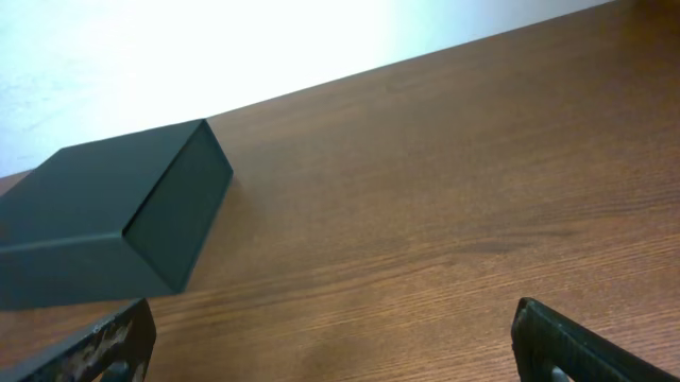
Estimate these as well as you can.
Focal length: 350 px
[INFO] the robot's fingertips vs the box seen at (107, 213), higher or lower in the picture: Lower.
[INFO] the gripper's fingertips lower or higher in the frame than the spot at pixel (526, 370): Higher.
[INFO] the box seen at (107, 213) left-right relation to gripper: Left.
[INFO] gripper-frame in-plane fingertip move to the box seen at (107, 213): Left: 191 millimeters; down: 64 millimeters.
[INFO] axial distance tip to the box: 176 millimeters.
